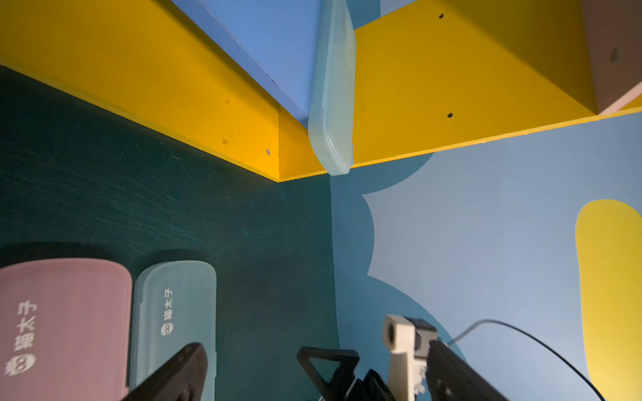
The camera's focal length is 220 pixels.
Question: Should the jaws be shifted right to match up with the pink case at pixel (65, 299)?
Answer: no

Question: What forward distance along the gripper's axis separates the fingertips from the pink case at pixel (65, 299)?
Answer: about 5.1 cm

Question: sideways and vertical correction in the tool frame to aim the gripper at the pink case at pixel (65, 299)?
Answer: 17.1 cm left and 2.7 cm down

